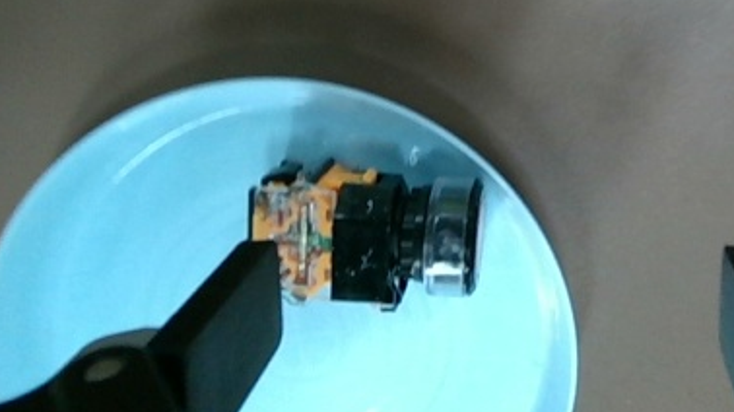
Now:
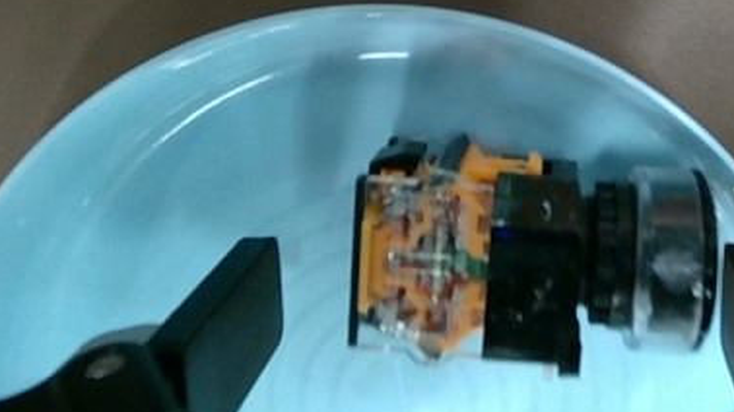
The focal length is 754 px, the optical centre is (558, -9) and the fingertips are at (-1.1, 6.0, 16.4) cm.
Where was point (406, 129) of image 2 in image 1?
[293, 154]
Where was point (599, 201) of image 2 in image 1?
[407, 199]
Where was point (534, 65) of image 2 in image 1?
[380, 112]
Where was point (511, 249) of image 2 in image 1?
[346, 231]
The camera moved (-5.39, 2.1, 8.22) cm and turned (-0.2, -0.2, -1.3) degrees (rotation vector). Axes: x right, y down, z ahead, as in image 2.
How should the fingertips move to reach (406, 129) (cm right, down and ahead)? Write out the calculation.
Same point in image 1: (293, 154)
Lens distortion: small
Without the rotation = (293, 154) rotated by (0.2, 0.2, 1.3) degrees = (293, 145)
Parallax in x = 293 - 406 = -113 px
Pixels from centre = 293 - 558 = -265 px
Depth = (focal length * move right - pixels from centre * move ahead) / parallax = (754 * (-5.39) - (-265) * 8.22) / (-113) = (-4064.06 - (-2178.3)) / (-113) = -1885.76 / (-113) = 16.7 cm
Right of the camera = (x - centre x) * depth / focal length = (406 - 558) * 16.7 / 754 = -3.4 cm
Down from the camera = (y - centre y) * depth / focal length = (129 - (-9)) * 16.7 / 754 = 3.1 cm
Offset = (right, down, depth) - fingertips = (-3.4, 3.1, 16.7) - (-1.1, 6.0, 16.4) = (-2.3, -2.9, 0.3) cm
Would the fingertips close on that exact spot? no
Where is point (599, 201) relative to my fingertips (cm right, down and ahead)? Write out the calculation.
Same point in image 1: (407, 199)
Lens distortion: small
Without the rotation = (407, 199) rotated by (0.2, 0.2, 1.3) degrees = (405, 193)
Parallax in x = 405 - 599 = -194 px
Pixels from centre = 405 - 558 = -153 px
Depth = (focal length * move right - pixels from centre * move ahead) / parallax = (754 * (-5.39) - (-153) * 8.22) / (-194) = (-4064.06 - (-1257.66)) / (-194) = -2806.4 / (-194) = 14.5 cm
Right of the camera = (x - centre x) * depth / focal length = (599 - 558) * 14.5 / 754 = 0.8 cm
Down from the camera = (y - centre y) * depth / focal length = (201 - (-9)) * 14.5 / 754 = 4.0 cm
Offset = (right, down, depth) - fingertips = (0.8, 4.0, 14.5) - (-1.1, 6.0, 16.4) = (1.9, -2.0, -1.9) cm
Would the fingertips close on that exact spot? no
